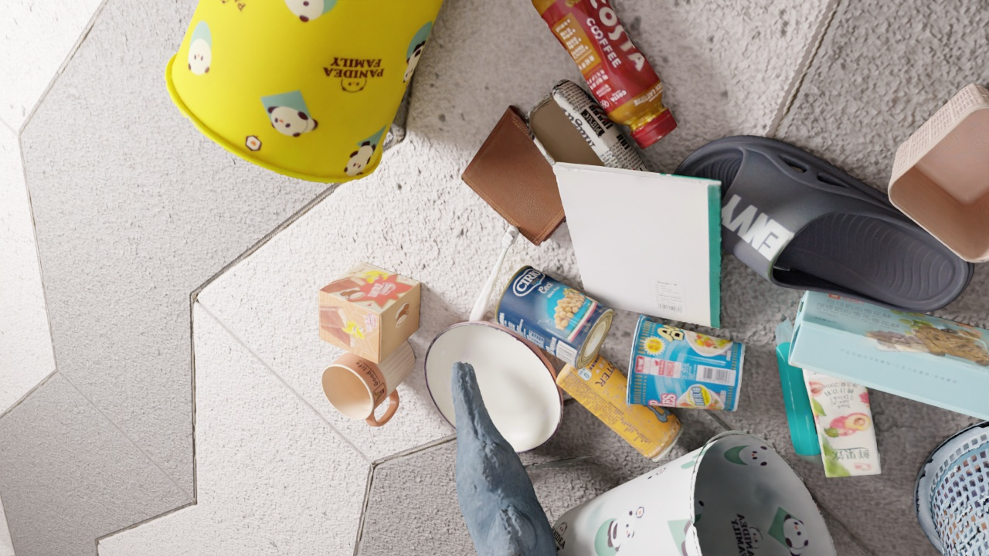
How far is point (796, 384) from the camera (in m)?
0.727
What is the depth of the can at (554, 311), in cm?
78.3
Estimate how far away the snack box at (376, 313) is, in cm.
90.7
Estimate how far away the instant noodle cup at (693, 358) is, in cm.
73.9
